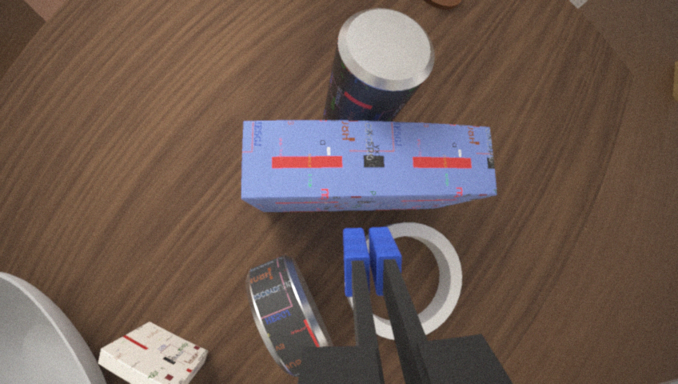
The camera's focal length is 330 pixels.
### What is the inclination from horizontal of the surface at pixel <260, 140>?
0°

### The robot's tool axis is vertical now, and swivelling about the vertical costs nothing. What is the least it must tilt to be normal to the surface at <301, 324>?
3°

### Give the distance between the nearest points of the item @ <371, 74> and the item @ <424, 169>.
0.7cm

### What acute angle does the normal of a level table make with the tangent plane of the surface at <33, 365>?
90°

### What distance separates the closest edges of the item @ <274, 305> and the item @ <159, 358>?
7.1cm

